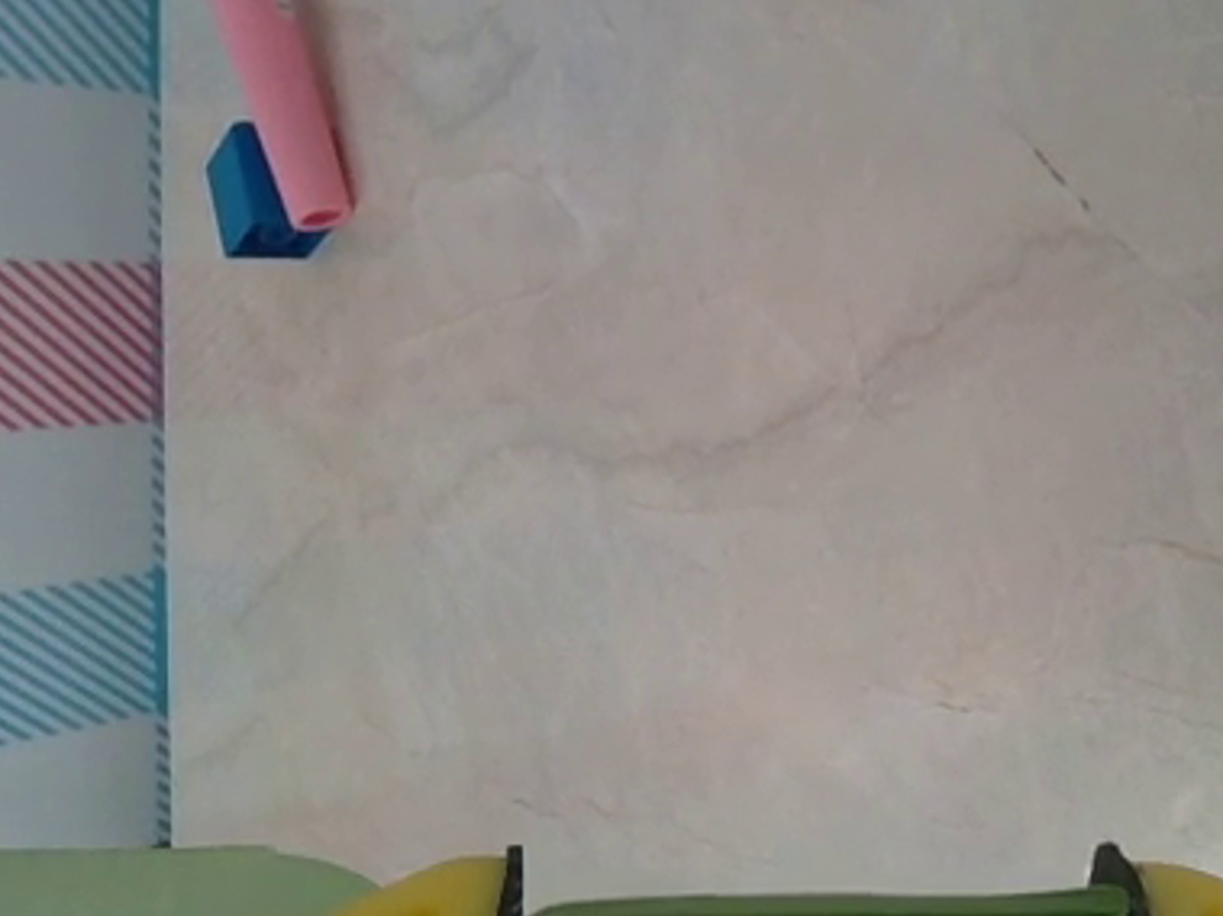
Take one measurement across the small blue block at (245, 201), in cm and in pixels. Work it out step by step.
Physical span ≈ 4.4 cm
Endpoints: (213, 153), (283, 257)
Apparent span = √((283 - 213)² + (257 - 153)²) = 125 px
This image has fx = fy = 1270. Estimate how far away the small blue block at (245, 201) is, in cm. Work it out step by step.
Distance = focal length × physical span / apparent span = 1270 × 4.4 / 125 = 44.7 cm
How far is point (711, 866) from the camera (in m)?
0.344
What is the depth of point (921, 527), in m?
0.279
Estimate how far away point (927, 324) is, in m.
0.273
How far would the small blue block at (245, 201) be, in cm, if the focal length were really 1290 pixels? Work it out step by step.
Distance = focal length × physical span / apparent span = 1290 × 4.4 / 125 = 45.4 cm
